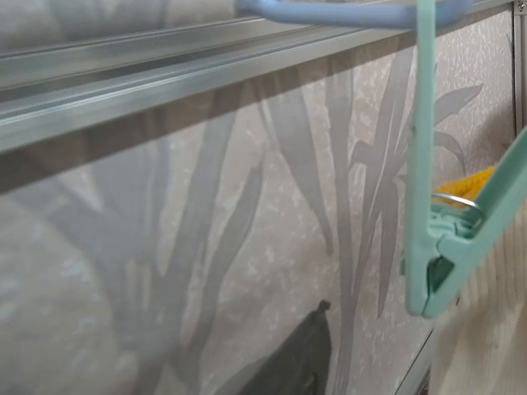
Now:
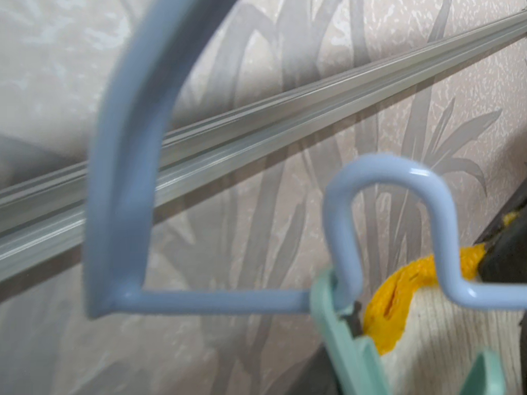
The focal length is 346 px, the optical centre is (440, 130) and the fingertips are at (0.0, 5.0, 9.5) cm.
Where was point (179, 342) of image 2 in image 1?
[78, 346]
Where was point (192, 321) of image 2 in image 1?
[98, 316]
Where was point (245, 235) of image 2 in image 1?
[180, 202]
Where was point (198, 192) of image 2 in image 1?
[115, 134]
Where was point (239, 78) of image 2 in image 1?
out of view
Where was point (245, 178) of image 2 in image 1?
[180, 127]
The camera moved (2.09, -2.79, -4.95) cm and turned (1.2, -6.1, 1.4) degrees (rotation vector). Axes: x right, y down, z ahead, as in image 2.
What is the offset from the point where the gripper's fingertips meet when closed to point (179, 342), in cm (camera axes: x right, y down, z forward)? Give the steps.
In image 1: (78, 346)
Lens distortion: small
Without the rotation = (78, 346) rotated by (-1.2, 6.1, -1.4) degrees = (149, 343)
Disparity in x = 149 - 179 = -30 px
Pixels from centre = 149 - 440 = -291 px
Depth = (focal length * move right - pixels from centre * move ahead) / disparity = (346 * 2.09 - (-291) * (-4.95)) / (-30) = (723.14 - 1440.45) / (-30) = -717.31 / (-30) = 23.9 cm
Right of the camera ≈ -18.1 cm
Down from the camera ≈ 13.8 cm
From the fingertips = (right, down, depth) - fingertips = (-18.1, 13.8, 23.9) - (0.0, 5.0, 9.5) = (-18.1, 8.8, 14.4) cm
Between the fingers? no
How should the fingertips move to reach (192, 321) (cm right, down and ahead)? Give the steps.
In image 1: (98, 316)
Lens distortion: small
Without the rotation = (98, 316) rotated by (-1.2, 6.1, -1.4) degrees = (165, 315)
Disparity in x = 165 - 192 = -27 px
Pixels from centre = 165 - 440 = -275 px
Depth = (focal length * move right - pixels from centre * move ahead) / disparity = (346 * 2.09 - (-275) * (-4.95)) / (-27) = (723.14 - 1361.25) / (-27) = -638.11 / (-27) = 23.6 cm
Right of the camera ≈ -17.0 cm
Down from the camera ≈ 12.2 cm
From the fingertips = (right, down, depth) - fingertips = (-17.0, 12.2, 23.6) - (0.0, 5.0, 9.5) = (-17.0, 7.2, 14.1) cm
Between the fingers? no
